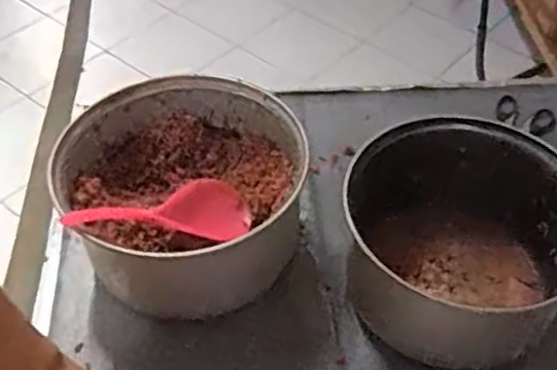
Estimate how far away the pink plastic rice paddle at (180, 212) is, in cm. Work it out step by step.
Opposite edges: (67, 212), (248, 230)
True size ≈ 16.7 cm
Apparent size = √((248 − 67)² + (230 − 212)²) = 182 px
Focal length ≈ 680 px
Distance from the camera = focal length × true size / apparent size = 680 × 16.7 / 182 = 62.4 cm
